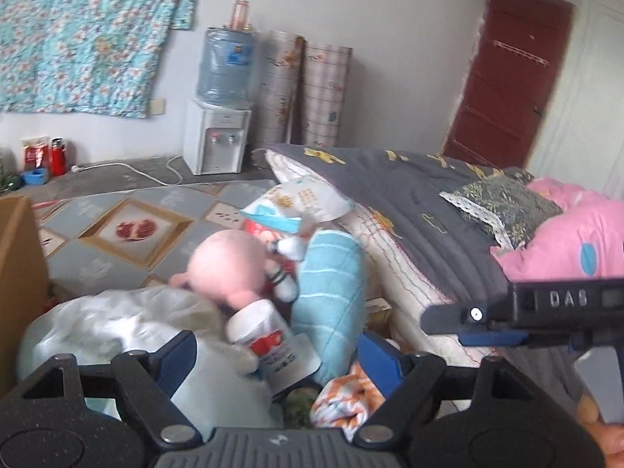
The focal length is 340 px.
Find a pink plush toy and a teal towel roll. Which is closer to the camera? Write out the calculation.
Pink plush toy: at (230, 268), depth ≈ 32.4 cm
Teal towel roll: at (328, 311), depth ≈ 29.5 cm
Compare the depths: 29.5 < 32.4
Answer: teal towel roll
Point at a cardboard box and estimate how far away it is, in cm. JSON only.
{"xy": [15, 249], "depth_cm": 23.2}
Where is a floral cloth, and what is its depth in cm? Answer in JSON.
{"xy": [45, 30], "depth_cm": 100.7}
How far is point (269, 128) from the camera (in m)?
1.711
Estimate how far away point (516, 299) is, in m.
0.139
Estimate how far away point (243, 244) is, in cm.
34.6
